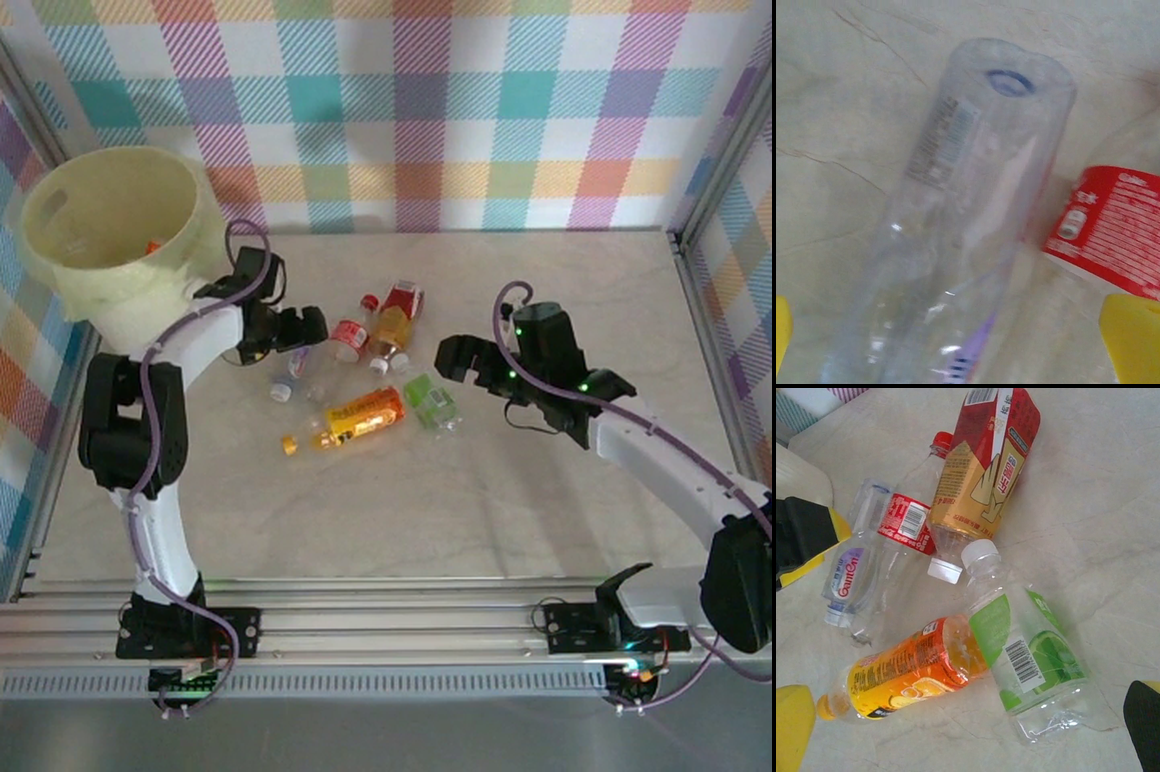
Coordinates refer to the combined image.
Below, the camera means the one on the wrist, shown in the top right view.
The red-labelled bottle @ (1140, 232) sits 0.080 m from the gripper's fingertips.
